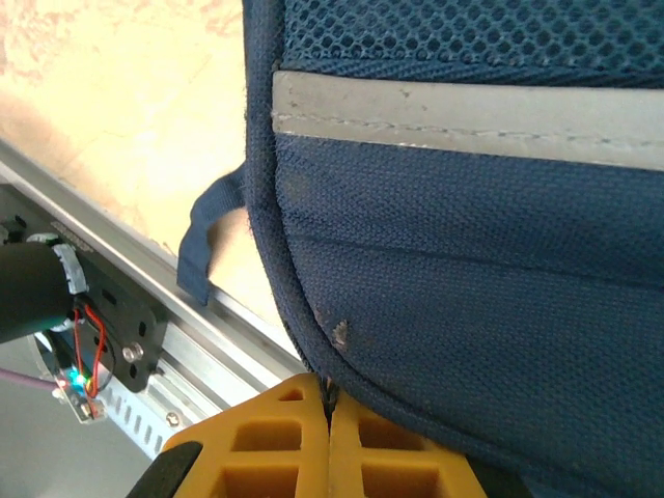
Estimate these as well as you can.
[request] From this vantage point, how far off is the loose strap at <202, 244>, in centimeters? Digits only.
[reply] 21.9
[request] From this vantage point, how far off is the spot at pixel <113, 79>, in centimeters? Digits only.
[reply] 24.0
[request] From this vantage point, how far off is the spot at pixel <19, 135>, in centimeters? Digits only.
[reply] 30.3
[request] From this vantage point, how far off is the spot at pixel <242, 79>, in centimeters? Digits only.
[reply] 19.4
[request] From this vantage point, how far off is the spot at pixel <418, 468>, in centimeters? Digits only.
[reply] 5.9
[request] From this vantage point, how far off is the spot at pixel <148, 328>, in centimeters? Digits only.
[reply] 24.3
